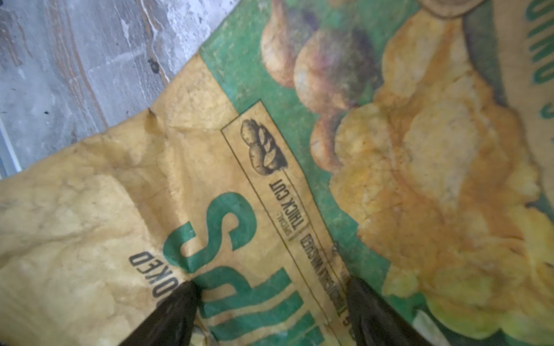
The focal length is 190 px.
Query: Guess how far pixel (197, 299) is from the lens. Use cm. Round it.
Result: About 9 centimetres.
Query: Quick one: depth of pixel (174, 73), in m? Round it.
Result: About 0.09 metres.
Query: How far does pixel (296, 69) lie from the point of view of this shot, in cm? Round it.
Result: About 8 centimetres.
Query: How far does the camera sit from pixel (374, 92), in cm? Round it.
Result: About 8 centimetres.
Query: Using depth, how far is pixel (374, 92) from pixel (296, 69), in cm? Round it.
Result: About 3 centimetres.
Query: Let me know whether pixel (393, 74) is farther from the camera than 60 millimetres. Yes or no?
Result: Yes.
